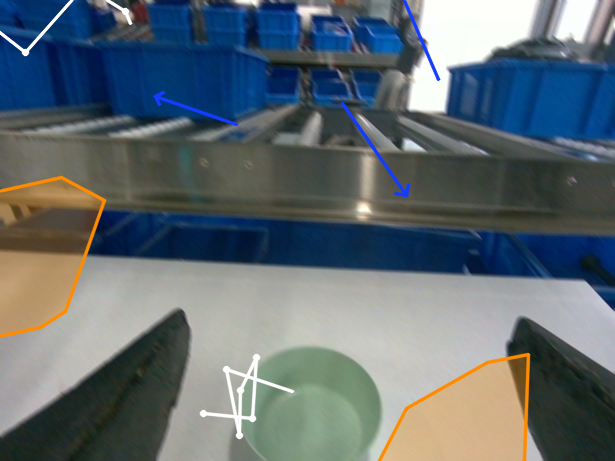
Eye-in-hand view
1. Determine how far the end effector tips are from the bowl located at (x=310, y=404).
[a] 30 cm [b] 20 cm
a
